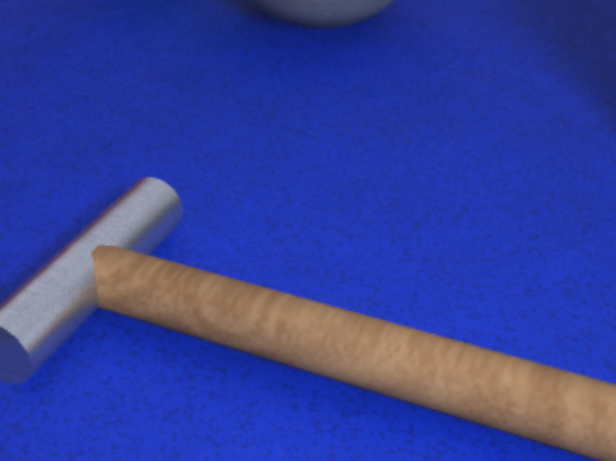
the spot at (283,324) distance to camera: 353 mm
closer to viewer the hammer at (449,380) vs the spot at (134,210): the hammer at (449,380)
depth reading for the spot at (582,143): 516 mm
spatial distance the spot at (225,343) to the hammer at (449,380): 82 mm
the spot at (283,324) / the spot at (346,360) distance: 26 mm
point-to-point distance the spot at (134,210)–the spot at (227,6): 303 mm
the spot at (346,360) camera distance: 346 mm
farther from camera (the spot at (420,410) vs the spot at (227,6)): the spot at (227,6)
